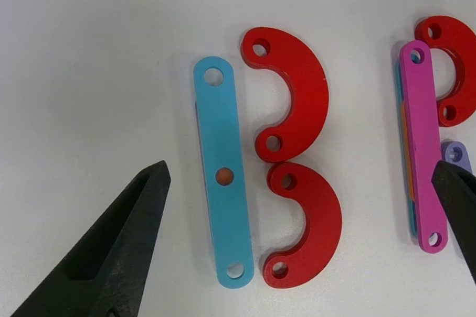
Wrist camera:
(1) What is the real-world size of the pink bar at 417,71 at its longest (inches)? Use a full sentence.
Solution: A ruler laid along the pink bar at 417,71 would read about 5.1 in.
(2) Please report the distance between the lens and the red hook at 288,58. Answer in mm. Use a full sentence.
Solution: The red hook at 288,58 appears at a camera distance of 183 mm.
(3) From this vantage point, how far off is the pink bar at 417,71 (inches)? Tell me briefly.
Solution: The pink bar at 417,71 sits 7.9 in from the camera.
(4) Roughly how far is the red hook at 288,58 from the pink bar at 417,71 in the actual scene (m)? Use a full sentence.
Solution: As the crow flies, the red hook at 288,58 to the pink bar at 417,71 is 0.079 m.
